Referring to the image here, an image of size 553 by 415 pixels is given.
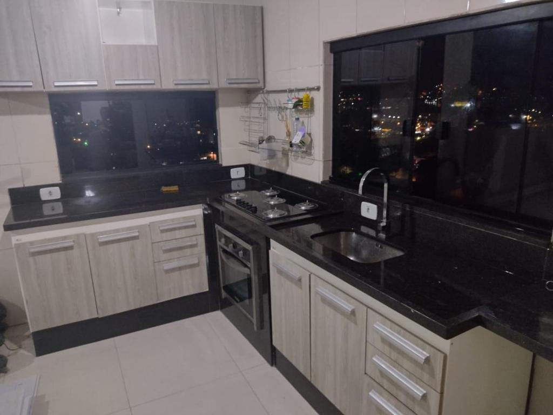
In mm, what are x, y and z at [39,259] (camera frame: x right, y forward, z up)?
(-1427, 2426, -314)

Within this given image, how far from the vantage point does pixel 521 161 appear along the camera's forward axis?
1.59 m

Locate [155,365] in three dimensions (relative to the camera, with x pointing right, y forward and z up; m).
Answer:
(-0.75, 2.48, -0.97)

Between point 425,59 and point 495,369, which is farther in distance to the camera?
point 425,59

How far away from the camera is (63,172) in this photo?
2936 mm

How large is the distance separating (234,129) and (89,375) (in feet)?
6.83

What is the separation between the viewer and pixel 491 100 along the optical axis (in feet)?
5.47

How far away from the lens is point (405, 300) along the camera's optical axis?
4.33 feet

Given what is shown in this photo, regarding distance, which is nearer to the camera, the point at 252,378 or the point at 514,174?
the point at 514,174

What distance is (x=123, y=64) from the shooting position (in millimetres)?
2650

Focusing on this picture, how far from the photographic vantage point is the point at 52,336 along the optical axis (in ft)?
8.52

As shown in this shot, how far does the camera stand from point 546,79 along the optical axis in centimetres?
147

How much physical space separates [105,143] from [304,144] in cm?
155

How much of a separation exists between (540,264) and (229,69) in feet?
7.70

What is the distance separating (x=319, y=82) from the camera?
246cm

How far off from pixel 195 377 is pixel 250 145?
179cm

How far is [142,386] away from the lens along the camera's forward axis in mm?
2301

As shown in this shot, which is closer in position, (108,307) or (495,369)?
(495,369)

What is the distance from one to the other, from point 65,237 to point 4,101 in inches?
40.7

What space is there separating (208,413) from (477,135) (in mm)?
1881

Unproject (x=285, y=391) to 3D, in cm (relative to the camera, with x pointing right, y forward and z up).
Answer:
(5, 223, -102)

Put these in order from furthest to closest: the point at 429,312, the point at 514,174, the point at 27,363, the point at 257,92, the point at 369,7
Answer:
the point at 257,92, the point at 27,363, the point at 369,7, the point at 514,174, the point at 429,312

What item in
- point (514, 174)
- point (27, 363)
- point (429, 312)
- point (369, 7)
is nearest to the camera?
point (429, 312)
